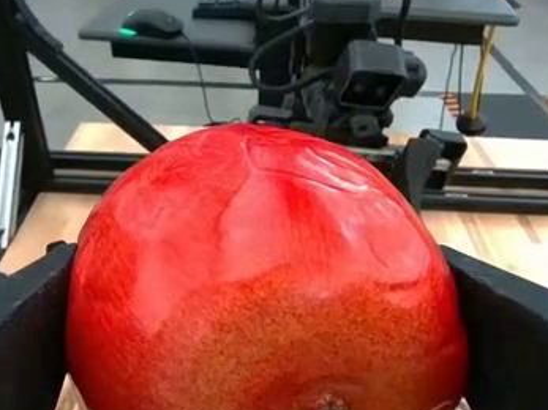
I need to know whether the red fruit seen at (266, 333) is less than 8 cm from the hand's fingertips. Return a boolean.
true
